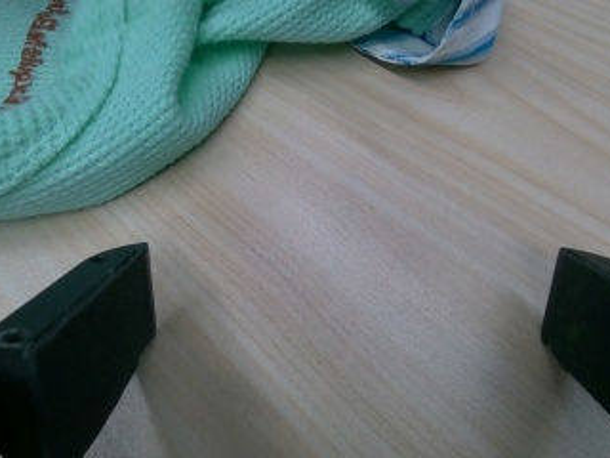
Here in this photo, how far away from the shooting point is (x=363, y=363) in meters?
0.095

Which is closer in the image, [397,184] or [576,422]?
[576,422]

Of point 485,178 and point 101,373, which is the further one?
point 485,178

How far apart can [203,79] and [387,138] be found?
0.058m

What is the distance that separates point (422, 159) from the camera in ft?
0.398

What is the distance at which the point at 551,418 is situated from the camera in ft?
0.294

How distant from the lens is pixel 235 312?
0.331 ft

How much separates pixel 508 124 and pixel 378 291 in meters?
0.070

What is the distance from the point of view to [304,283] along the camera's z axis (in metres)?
0.104

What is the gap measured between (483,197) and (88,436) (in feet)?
0.347

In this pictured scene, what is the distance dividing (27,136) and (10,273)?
35 millimetres

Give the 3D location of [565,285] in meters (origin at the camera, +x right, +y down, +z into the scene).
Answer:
(0.050, 0.011, 0.079)

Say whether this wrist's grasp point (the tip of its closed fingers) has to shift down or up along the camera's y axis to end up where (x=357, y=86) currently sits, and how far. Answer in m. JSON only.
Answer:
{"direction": "up", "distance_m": 0.053}

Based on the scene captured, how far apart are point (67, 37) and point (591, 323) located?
162 millimetres

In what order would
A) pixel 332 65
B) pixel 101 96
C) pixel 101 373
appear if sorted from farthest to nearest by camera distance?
pixel 332 65 > pixel 101 96 > pixel 101 373

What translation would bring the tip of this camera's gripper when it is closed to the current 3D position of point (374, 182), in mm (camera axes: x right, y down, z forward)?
(11, -20, 5)

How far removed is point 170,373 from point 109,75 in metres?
0.081

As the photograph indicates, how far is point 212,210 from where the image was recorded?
0.114 meters

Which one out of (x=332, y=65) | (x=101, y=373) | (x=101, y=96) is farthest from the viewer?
(x=332, y=65)

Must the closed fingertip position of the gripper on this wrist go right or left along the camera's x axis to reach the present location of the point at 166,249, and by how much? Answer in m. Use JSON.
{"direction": "left", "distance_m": 0.045}

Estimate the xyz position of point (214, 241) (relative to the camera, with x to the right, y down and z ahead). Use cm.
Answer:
(-2.4, 0.3, 11.0)

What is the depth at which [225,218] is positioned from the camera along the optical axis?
0.112 meters

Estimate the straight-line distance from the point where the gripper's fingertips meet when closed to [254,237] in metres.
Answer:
0.023

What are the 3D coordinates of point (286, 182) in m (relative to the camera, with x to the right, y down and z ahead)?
(-0.005, -0.013, 0.118)

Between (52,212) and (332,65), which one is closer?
(52,212)

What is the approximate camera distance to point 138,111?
10.8 centimetres

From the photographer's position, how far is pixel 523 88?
0.135 m
